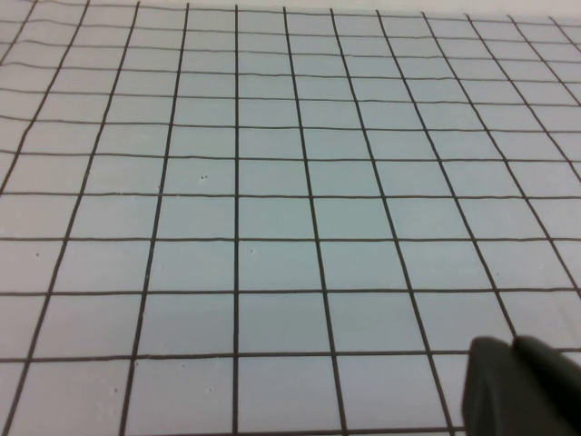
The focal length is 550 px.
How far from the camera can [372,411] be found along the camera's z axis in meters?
0.302

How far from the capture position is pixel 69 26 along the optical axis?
587 millimetres

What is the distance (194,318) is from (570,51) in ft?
1.922

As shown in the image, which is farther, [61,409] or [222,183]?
[222,183]

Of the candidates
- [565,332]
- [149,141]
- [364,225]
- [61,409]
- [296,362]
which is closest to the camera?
[61,409]

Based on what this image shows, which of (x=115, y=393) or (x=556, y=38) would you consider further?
(x=556, y=38)

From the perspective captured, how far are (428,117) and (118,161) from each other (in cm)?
28.9

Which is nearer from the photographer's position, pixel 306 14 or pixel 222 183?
pixel 222 183

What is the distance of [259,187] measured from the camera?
429 mm

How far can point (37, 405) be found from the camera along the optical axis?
28.7cm

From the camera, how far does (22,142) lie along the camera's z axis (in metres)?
0.445

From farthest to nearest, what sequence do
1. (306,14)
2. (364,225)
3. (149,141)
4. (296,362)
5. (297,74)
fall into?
(306,14), (297,74), (149,141), (364,225), (296,362)

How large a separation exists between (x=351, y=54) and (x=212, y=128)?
0.697ft

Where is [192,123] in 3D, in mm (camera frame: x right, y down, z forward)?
(-84, -93, 483)

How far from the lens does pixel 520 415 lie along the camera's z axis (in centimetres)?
8.4

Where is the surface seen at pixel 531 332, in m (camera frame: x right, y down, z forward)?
(0.153, 0.065, 0.351)

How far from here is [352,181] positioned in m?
0.446

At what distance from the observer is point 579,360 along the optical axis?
342mm

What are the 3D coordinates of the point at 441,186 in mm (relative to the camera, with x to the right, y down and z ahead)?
(125, -35, 452)

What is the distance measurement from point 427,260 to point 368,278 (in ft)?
0.161

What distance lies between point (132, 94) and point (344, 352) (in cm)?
32.0

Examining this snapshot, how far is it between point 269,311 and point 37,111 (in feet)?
0.927

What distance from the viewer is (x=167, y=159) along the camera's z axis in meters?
0.444
